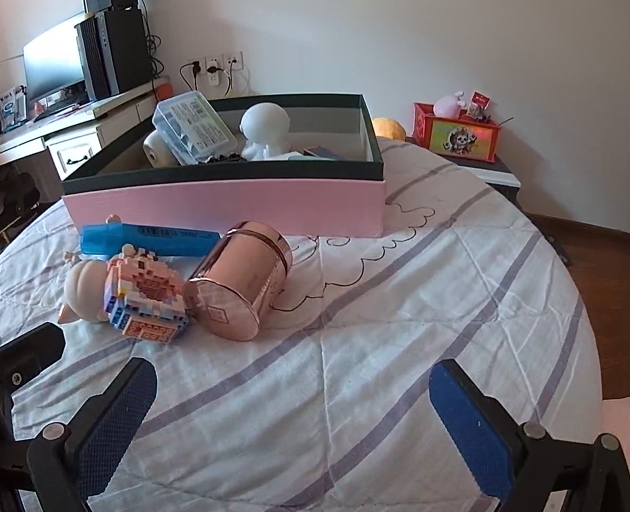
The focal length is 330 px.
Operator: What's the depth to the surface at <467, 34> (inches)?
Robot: ~39.4 in
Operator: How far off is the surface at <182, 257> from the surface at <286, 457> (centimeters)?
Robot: ~15.7 cm
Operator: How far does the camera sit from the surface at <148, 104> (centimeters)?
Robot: ~111.4 cm
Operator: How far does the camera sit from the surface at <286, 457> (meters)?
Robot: ~0.116 m
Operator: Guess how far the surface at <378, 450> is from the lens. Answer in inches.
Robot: ~4.6 in
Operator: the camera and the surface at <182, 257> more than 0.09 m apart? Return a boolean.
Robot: true
